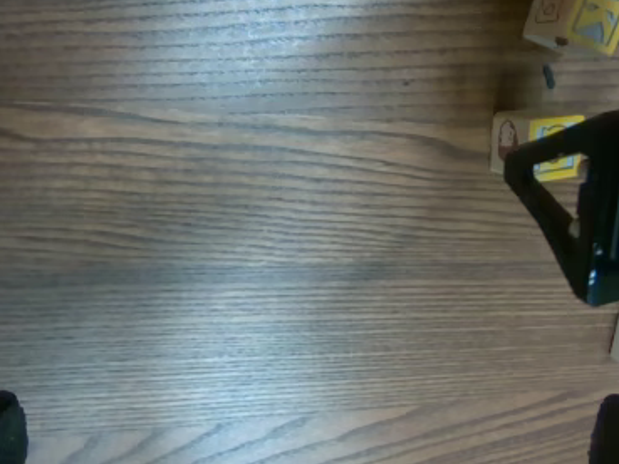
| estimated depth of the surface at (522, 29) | 26.6 centimetres |
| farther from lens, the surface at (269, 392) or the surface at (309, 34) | The surface at (269, 392) |
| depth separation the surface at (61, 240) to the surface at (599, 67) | 4.6 centimetres |
